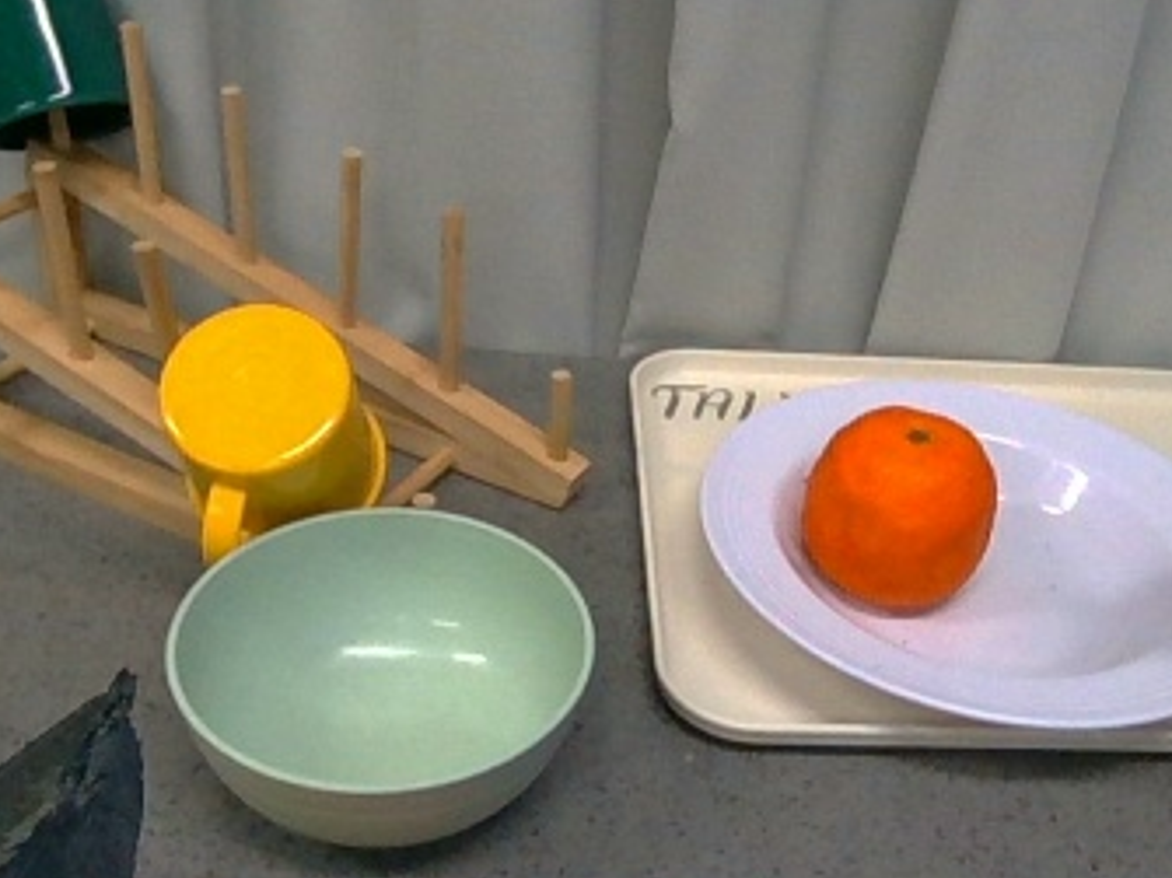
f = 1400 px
<question>Would a leftward swipe starting at the orange located at (900,505), as seen by the camera, head toward the green cup?</question>
<answer>Yes</answer>
<question>For the green cup to be deleted by the crop, which half of the frame should be trimmed off, right or left?</question>
<answer>Left</answer>
